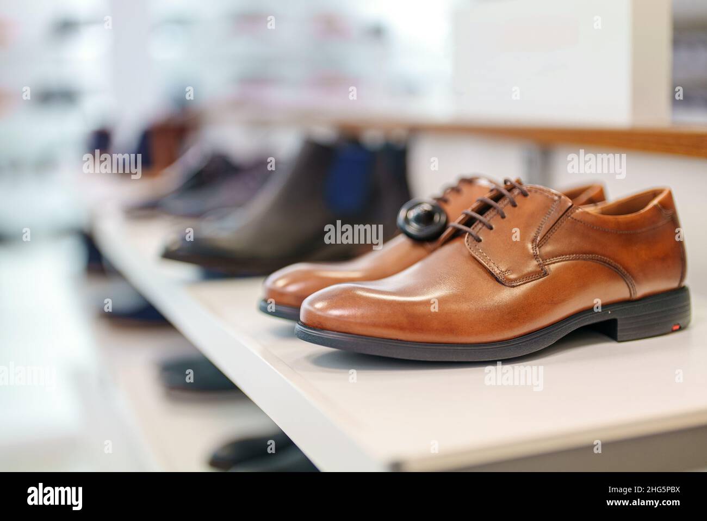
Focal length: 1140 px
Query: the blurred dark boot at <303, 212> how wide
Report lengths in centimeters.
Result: Around 10.3 centimeters.
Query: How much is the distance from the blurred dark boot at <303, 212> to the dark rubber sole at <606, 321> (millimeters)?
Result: Around 423 millimeters.
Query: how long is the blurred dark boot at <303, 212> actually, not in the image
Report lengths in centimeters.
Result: Around 26.8 centimeters.
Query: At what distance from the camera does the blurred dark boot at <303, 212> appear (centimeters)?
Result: Around 119.7 centimeters.
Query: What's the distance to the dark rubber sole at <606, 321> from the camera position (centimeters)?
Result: Around 86.5 centimeters.
